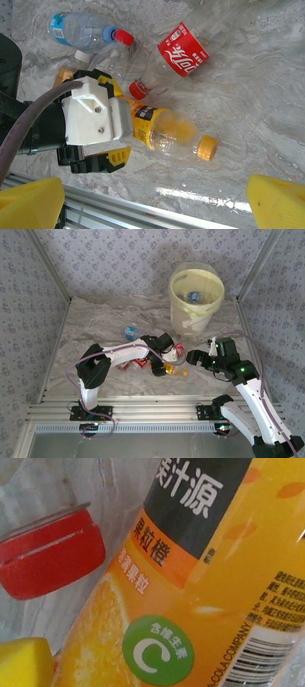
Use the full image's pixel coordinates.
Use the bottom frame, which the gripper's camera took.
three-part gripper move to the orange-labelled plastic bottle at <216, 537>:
1 millimetre right / 41 millimetres up / 9 millimetres back
